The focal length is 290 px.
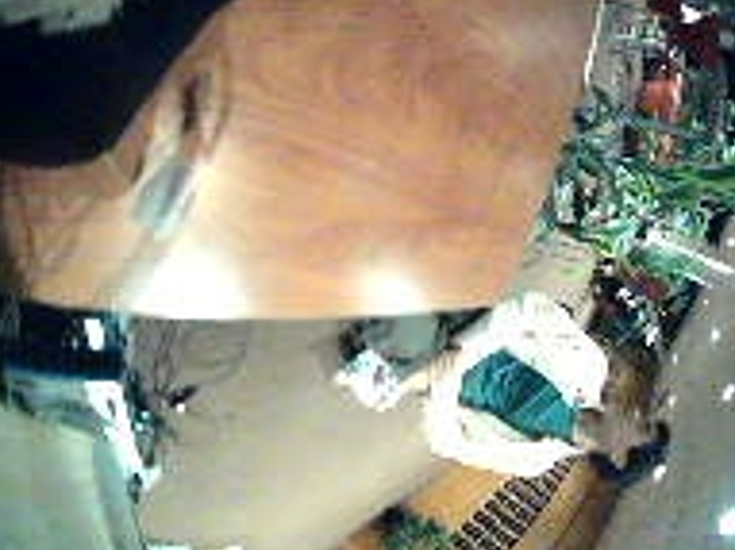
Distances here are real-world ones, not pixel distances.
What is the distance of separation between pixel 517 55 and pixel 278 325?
117.6 centimetres

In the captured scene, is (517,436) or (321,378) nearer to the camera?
(517,436)

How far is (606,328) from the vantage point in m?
4.921

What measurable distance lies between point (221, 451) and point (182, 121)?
1.708 metres

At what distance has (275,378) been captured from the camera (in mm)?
1299

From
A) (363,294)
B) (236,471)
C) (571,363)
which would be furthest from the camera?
(236,471)

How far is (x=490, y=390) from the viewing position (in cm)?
74.5

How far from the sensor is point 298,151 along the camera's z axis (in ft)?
0.535

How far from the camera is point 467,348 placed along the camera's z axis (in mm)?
703

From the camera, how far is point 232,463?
140.1 cm

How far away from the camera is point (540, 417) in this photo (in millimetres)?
687

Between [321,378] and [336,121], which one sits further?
[321,378]

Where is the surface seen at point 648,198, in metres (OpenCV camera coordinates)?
(0.737, -0.178, 0.528)

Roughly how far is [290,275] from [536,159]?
0.332m

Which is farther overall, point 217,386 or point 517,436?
point 217,386

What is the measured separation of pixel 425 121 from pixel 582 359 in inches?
33.53

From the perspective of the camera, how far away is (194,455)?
123.3 centimetres

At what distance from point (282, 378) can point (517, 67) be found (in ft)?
4.651

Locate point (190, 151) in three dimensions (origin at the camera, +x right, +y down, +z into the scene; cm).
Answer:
(-9.5, -6.1, 13.1)

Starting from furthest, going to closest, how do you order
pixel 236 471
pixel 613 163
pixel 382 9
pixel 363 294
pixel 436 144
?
1. pixel 236 471
2. pixel 613 163
3. pixel 363 294
4. pixel 436 144
5. pixel 382 9

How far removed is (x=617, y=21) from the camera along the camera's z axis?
1617 millimetres

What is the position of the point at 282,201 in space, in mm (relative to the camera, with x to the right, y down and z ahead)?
(-53, -44, 173)

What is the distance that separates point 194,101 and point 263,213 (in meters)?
0.075
